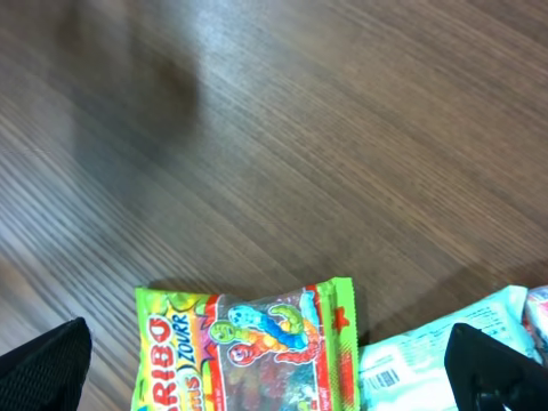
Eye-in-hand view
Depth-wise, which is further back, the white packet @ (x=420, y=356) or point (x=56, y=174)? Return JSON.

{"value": "point (x=56, y=174)"}

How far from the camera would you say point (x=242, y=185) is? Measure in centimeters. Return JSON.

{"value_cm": 29.3}

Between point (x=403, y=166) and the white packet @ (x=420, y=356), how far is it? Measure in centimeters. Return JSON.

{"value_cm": 13.0}

